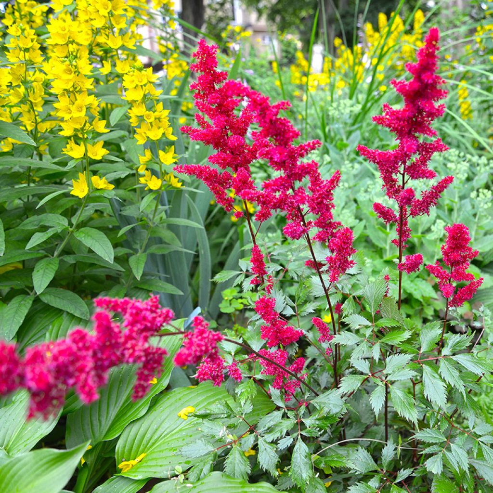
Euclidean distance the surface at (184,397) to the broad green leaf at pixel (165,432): 4.6 cm.
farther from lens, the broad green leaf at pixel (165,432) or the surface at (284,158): The broad green leaf at pixel (165,432).
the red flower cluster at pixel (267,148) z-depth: 58.4 cm.
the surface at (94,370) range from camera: 42.7 cm.
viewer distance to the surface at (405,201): 59.6 cm.
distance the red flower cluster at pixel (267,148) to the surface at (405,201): 13.3 cm.
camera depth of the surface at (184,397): 72.0 cm.
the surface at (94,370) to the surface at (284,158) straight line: 22.8 cm.
